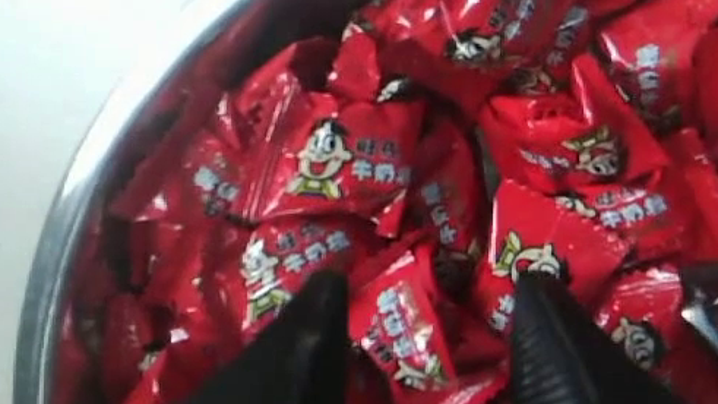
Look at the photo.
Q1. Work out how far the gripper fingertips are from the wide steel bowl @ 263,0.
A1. 7.8 centimetres.

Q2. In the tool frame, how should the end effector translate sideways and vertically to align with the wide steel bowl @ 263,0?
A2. 3.5 centimetres left and 4.4 centimetres up.

